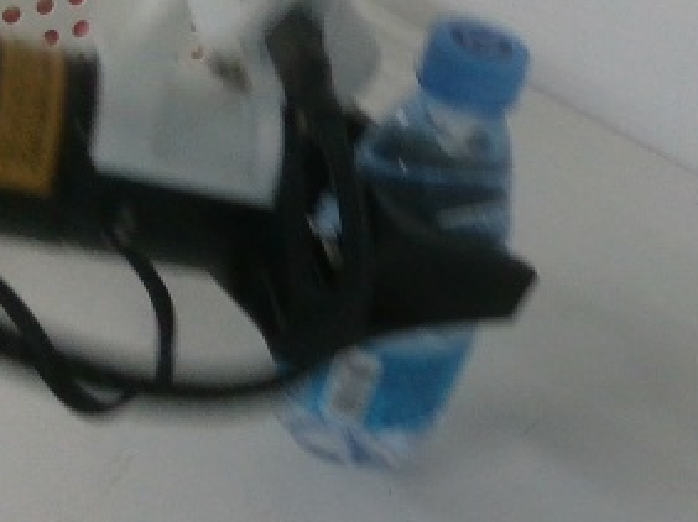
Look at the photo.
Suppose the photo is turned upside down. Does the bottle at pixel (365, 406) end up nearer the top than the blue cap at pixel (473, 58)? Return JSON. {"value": "yes"}
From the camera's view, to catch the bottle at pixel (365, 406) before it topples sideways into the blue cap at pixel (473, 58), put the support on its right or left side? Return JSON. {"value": "right"}
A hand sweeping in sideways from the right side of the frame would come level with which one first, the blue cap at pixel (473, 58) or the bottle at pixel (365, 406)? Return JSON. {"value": "the blue cap"}
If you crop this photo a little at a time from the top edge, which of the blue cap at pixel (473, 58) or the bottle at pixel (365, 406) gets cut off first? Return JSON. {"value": "the blue cap"}
